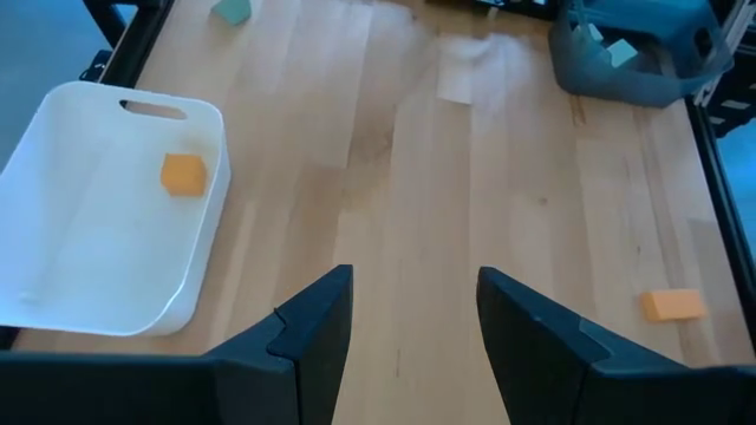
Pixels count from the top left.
Operator: What's the z-distance of the white bin @ column 100, row 213 from the camera?
Robot: The white bin @ column 100, row 213 appears at a camera distance of 361 mm.
Operator: Judging by the image, how wide do you think the orange bar is?
Robot: To fit around the orange bar, the fingers should spread 33 mm.
Operator: real length of the orange bar?
Robot: Taking its longest dimension, the orange bar measures about 71 mm.
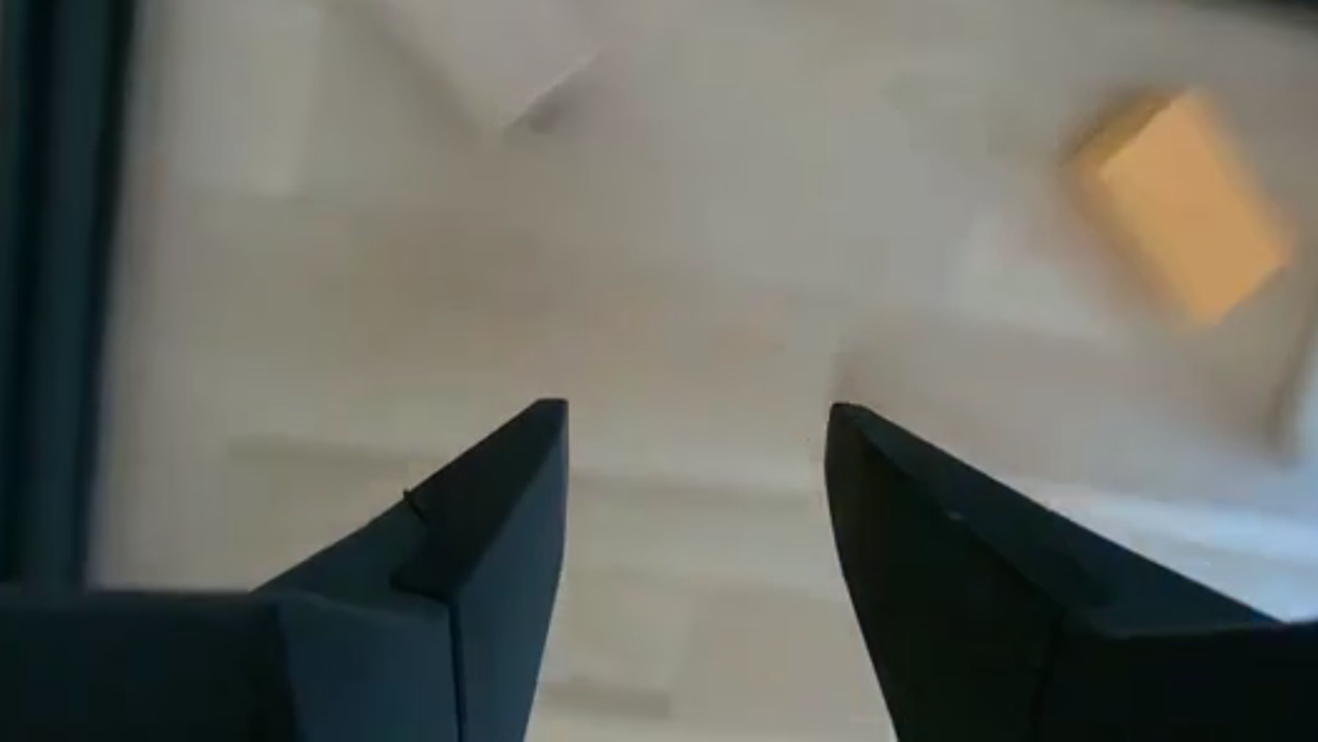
Operator: What's the z-distance of the loose orange block from the camera?
Robot: The loose orange block appears at a camera distance of 230 mm.
Operator: real length of the loose orange block?
Robot: Taking its longest dimension, the loose orange block measures about 68 mm.
